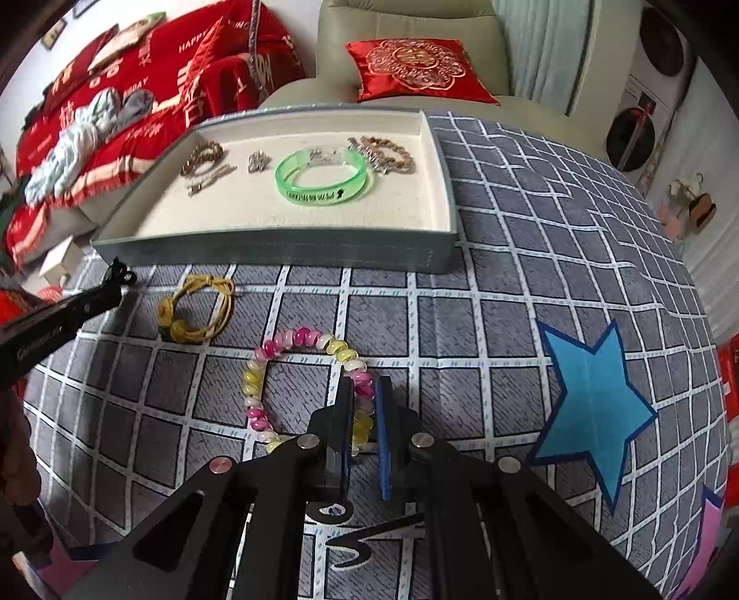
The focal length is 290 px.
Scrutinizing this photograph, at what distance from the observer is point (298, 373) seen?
0.464 ft

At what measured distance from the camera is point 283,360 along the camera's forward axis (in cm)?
14.5

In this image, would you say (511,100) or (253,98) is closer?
(253,98)

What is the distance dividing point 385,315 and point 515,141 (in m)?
0.33

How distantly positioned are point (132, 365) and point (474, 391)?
0.688 ft

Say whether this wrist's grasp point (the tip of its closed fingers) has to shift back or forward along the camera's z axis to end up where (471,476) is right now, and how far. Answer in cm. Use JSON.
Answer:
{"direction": "back", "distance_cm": 6.9}

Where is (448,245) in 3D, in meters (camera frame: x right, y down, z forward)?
(0.048, -0.039, 0.148)

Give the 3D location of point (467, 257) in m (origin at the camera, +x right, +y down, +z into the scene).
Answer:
(0.071, -0.039, 0.179)

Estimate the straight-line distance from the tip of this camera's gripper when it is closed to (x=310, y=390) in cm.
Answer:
2.8

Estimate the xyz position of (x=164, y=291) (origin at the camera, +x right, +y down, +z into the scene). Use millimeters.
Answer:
(-142, -17, 169)

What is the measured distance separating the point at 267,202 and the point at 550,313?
0.734 ft

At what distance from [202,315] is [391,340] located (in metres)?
0.12

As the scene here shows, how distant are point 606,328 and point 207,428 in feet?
0.87

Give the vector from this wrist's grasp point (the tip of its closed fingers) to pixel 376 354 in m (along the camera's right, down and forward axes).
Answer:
(0.007, -0.016, 0.017)

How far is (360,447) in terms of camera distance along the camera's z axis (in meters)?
0.12

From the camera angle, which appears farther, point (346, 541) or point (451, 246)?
point (451, 246)

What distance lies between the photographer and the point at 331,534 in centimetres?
10.1

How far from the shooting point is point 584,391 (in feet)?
0.43

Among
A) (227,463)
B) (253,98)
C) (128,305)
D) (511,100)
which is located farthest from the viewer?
(511,100)

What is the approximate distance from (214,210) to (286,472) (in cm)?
22.1

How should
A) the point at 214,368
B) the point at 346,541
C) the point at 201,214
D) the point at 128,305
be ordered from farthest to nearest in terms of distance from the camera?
1. the point at 201,214
2. the point at 128,305
3. the point at 214,368
4. the point at 346,541

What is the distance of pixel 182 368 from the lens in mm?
141

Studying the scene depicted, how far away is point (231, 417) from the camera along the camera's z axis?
129 millimetres

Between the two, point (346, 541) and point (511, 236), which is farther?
point (511, 236)

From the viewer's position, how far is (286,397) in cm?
13.5

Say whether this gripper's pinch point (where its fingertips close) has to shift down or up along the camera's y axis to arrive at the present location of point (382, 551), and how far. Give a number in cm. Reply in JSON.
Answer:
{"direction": "down", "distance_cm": 7.1}

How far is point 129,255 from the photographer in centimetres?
17.0
